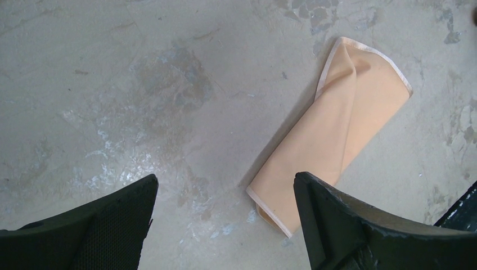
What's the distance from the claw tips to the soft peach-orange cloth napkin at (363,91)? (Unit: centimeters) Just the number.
25
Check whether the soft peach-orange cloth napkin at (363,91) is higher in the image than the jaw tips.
yes
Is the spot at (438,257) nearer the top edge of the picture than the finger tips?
no
